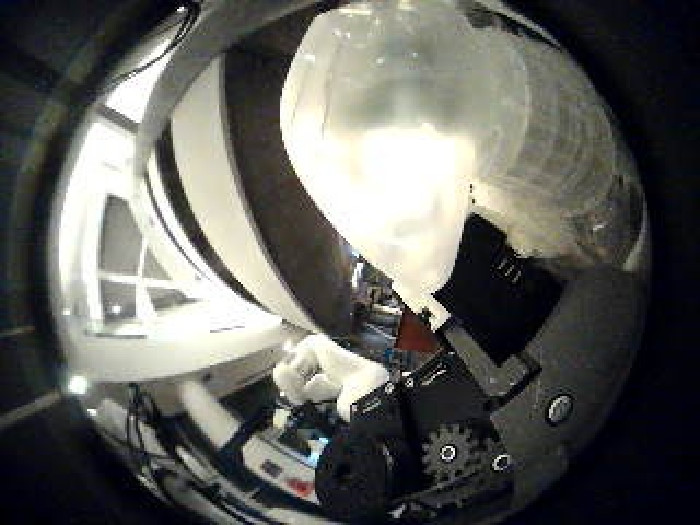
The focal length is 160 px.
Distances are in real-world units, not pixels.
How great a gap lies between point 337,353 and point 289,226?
176.2 centimetres

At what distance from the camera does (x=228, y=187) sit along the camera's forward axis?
3.790 ft

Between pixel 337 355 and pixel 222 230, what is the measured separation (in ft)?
6.72

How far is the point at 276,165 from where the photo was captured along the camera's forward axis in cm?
144.4

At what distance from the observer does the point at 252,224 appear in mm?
1422

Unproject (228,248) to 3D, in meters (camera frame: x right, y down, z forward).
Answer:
(-1.589, -0.145, 1.878)

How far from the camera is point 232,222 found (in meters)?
1.47

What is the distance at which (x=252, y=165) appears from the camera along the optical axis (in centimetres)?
120.5

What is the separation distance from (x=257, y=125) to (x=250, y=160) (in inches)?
12.93

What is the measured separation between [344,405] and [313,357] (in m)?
0.15

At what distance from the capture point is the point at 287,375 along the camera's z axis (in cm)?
32.6

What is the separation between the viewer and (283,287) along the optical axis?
2069 mm

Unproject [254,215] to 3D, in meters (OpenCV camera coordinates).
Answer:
(-0.897, -0.415, 1.413)

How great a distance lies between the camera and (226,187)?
1.16 meters

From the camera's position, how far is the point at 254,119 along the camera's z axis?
101.0 cm

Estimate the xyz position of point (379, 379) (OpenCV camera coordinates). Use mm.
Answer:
(64, 261, 309)

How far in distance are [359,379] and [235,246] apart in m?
2.08
